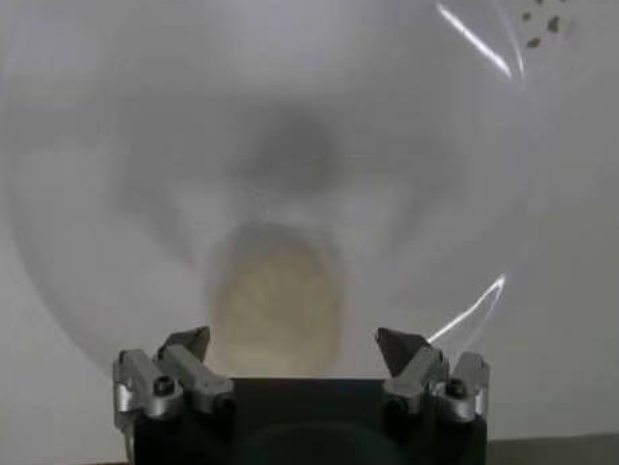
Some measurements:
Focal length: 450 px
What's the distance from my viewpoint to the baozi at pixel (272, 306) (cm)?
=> 28.7 centimeters
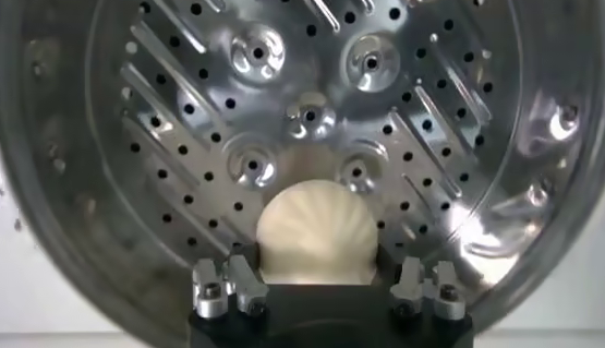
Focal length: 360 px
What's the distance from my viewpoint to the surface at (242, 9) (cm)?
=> 21.4 centimeters
